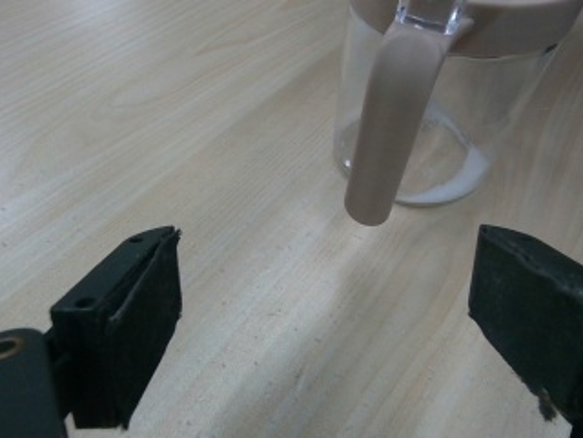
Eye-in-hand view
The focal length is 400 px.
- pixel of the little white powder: column 456, row 187
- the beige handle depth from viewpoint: 12.0 cm
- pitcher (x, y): column 445, row 117
